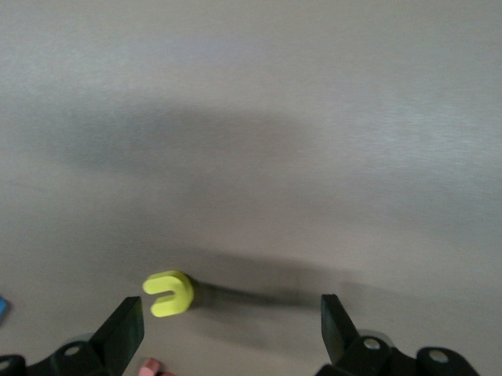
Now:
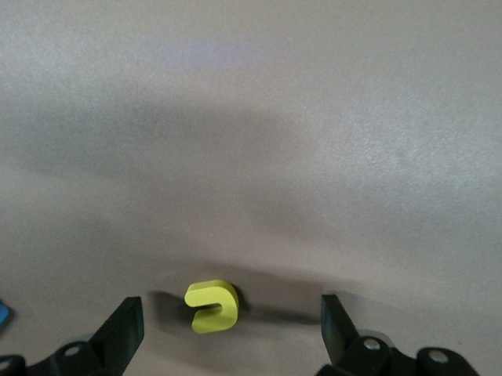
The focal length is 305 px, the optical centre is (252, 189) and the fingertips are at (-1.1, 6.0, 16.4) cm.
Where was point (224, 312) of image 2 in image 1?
[177, 298]
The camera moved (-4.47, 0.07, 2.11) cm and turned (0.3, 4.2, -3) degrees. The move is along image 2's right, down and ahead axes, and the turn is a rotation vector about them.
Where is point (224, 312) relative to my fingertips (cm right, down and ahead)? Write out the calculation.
Same point in image 1: (177, 298)
Lens distortion: small
Corrected for the turn = (177, 298) rotated by (-0.3, -4.2, 3) degrees = (147, 297)
Parallax in x = 147 − 224 = -77 px
Pixels from centre = 147 − 252 = -105 px
Depth = (focal length × move right − pixels from centre × move ahead) / parallax = (305 × (-4.47) − (-105) × 2.11) / (-77) = (-1363.35 − (-221.55)) / (-77) = -1141.8 / (-77) = 14.8 cm
Right of the camera = (x − centre x) × depth / focal length = (224 − 252) × 14.8 / 305 = -1.4 cm
Down from the camera = (y − centre y) × depth / focal length = (312 − 189) × 14.8 / 305 = 6.0 cm
Offset = (right, down, depth) − fingertips = (-1.4, 6.0, 14.8) − (-1.1, 6.0, 16.4) = (-0.3, 0.0, -1.6) cm
Between the fingers? yes
